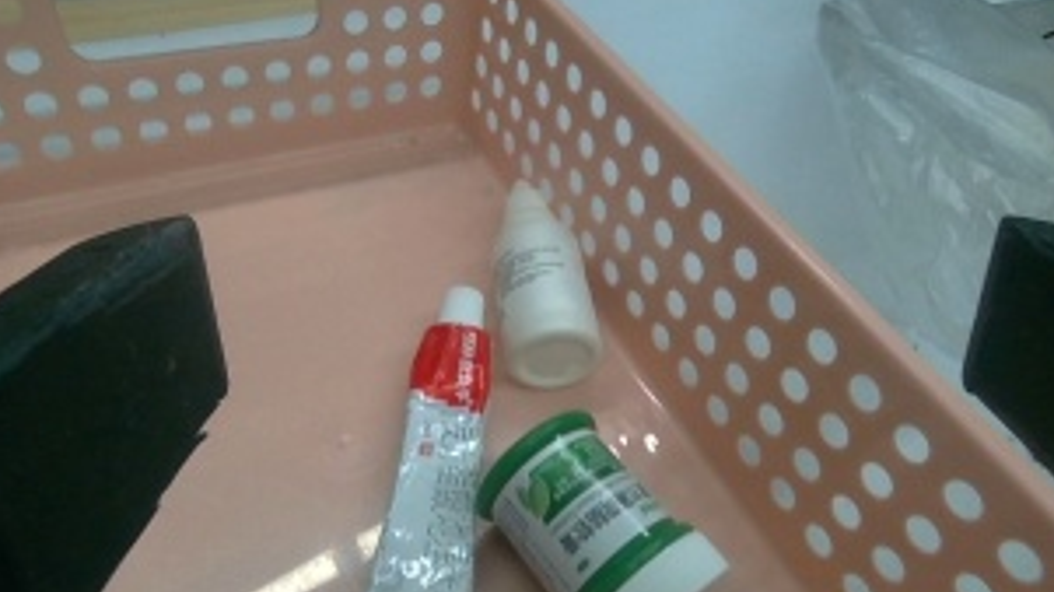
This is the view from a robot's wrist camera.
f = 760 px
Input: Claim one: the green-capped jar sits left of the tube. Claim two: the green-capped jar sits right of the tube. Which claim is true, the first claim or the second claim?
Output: the second claim
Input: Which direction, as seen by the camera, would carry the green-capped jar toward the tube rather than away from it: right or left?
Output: left
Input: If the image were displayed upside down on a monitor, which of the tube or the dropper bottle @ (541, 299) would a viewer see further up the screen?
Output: the tube
